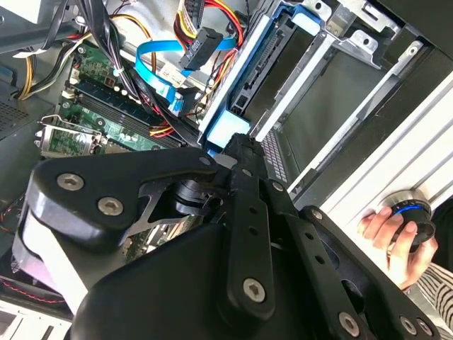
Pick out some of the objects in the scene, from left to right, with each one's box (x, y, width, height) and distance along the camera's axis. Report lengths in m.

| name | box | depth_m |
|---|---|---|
| green circuit board | [49, 130, 35, 26] | 0.366 |
| green circuit board | [51, 103, 111, 52] | 0.342 |
| green circuit board | [76, 44, 45, 44] | 0.314 |
| blue ribbon cable | [135, 38, 101, 66] | 0.159 |

